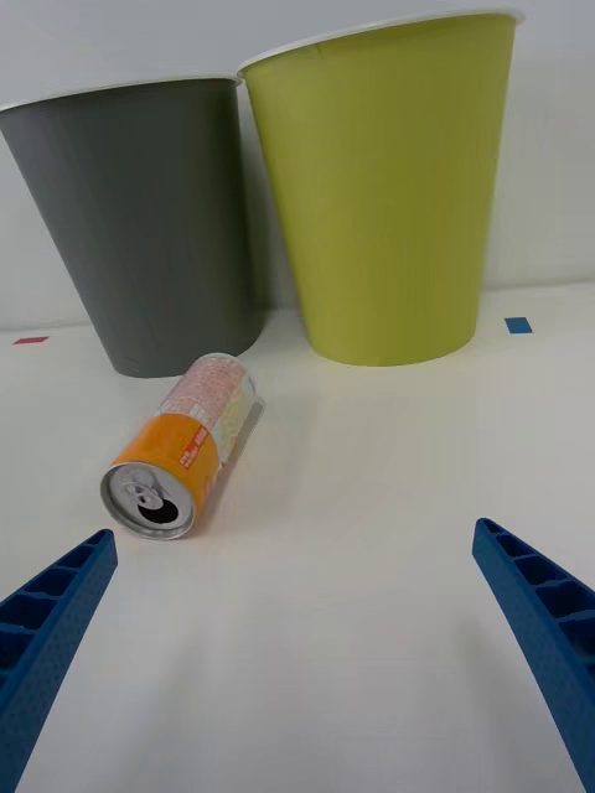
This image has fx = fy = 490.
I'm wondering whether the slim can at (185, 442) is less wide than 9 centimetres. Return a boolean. true
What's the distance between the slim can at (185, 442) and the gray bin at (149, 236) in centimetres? 20.3
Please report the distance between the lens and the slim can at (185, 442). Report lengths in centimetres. 26.1
